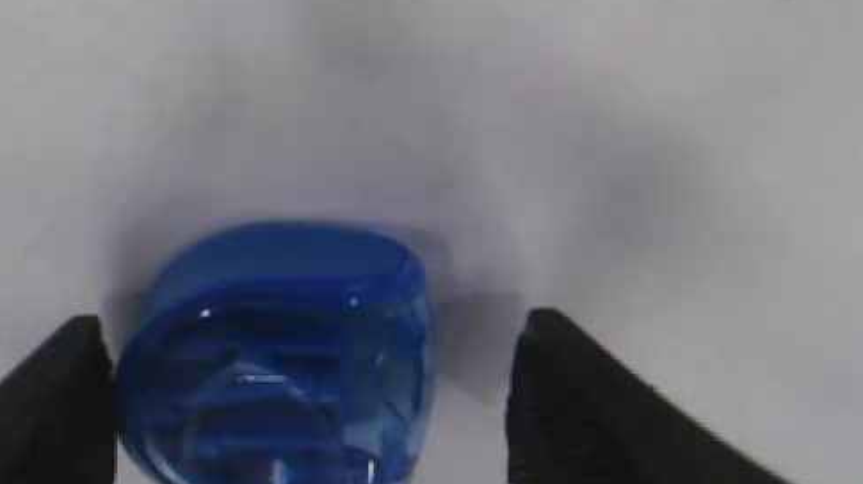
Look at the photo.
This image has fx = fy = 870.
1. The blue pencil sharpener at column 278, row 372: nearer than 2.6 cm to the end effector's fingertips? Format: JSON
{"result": true}
